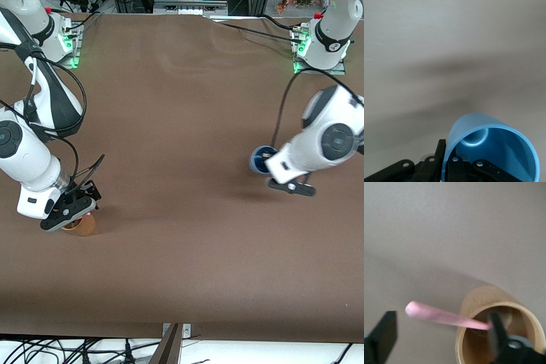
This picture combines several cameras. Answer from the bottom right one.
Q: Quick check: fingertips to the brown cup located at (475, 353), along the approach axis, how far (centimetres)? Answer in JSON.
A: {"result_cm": 6.9}
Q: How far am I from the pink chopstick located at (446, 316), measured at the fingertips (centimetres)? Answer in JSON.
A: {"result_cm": 1.1}
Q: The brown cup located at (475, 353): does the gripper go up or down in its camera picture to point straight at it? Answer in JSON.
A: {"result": "down"}
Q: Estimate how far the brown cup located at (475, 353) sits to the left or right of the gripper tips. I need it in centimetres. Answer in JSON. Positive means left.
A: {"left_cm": -3.0}
